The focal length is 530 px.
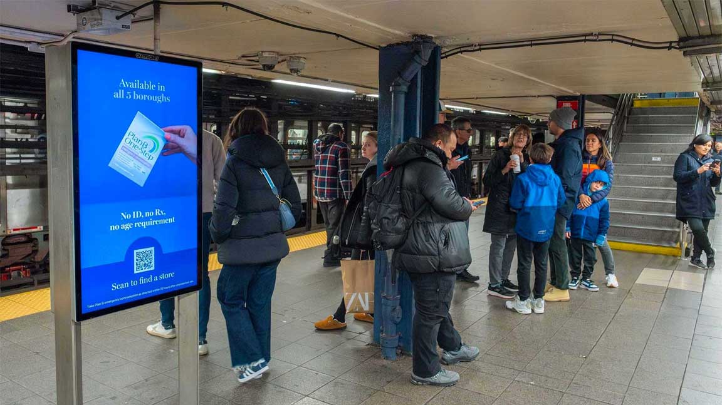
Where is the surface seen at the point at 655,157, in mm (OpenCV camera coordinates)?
(5386, -824, 9672)

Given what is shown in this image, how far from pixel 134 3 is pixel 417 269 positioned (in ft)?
7.27

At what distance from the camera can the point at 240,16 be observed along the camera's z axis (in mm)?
3262

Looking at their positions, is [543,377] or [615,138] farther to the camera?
[615,138]

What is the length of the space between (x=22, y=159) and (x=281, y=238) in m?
2.91

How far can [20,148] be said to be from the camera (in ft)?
15.4

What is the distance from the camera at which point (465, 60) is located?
4953mm

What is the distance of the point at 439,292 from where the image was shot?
10.4 feet

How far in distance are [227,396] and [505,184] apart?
3.21m

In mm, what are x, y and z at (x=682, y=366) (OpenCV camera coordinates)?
(2263, 1157, 3730)

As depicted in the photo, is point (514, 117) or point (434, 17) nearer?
point (434, 17)

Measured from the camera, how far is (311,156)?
27.1 ft

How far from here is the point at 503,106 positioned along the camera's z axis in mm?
11188

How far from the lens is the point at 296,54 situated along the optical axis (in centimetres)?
483

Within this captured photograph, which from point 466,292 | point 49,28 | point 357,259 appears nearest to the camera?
point 49,28

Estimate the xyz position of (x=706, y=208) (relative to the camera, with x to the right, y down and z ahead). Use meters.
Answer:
(4.38, 0.07, 6.71)

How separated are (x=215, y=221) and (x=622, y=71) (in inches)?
190

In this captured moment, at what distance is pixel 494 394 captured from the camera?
327cm

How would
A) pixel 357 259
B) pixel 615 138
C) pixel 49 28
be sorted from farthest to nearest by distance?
pixel 615 138
pixel 357 259
pixel 49 28

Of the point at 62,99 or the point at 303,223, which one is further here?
the point at 303,223

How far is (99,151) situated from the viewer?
2154 millimetres

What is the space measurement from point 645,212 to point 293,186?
7.01 meters

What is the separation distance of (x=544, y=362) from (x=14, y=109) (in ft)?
15.8
